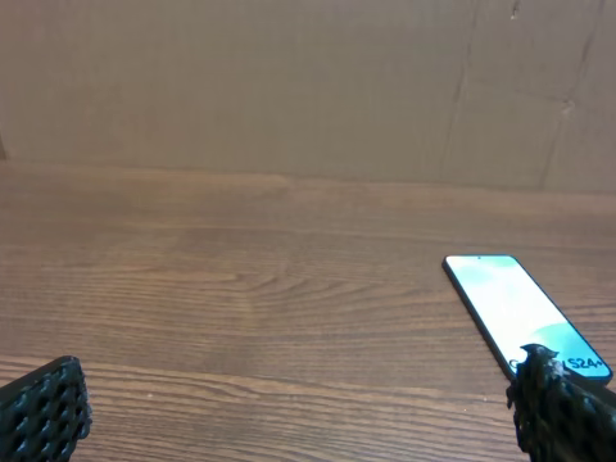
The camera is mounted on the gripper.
* **measured depth of the spot at pixel (73, 334) (cm):** 32.6
* **distance the spot at pixel (103, 399) to the spot at pixel (73, 334) (cm):** 7.7
* **the spot at pixel (394, 105)/the spot at pixel (103, 399) closer to camera:** spot at pixel (103, 399)
* **distance camera to the spot at pixel (207, 145) (cm):** 59.6
